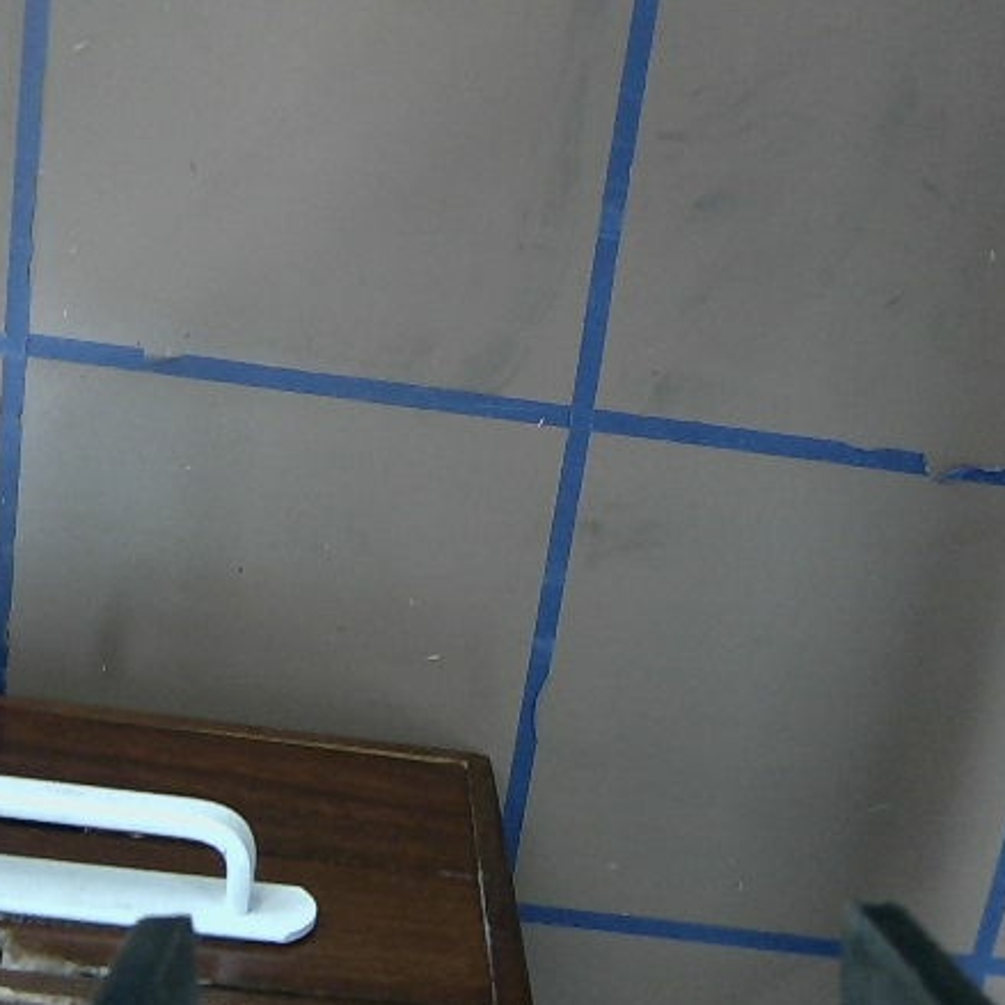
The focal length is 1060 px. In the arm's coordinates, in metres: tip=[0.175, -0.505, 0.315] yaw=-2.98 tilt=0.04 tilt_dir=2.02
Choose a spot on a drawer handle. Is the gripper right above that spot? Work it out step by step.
Drawer handle: pixel (232, 907)
Going straight down, the gripper lands at: (457, 576)
Error right in the picture ≈ -0.074 m
Error up in the picture ≈ -0.074 m
Picture right, in the arm's axes = (cos(yaw), sin(yaw)) = (cos(-2.98), sin(-2.98)) = (-0.987, -0.161)
Picture up, in the arm's axes = (-sin(yaw), cos(yaw)) = (0.161, -0.987)
Move = error right × picture right + error up × picture up = -0.074 × (-0.987, -0.161) + (-0.074) × (0.161, -0.987) = (0.061, 0.085) m
Goal = tip + move = (0.175, -0.505) + (0.061, 0.085) = (0.236, -0.420) m
Length of the move = √(0.061² + 0.085²) = 0.105 m
Lined up (within 0.02 m)? 0.105 ≥ 0.02, so no
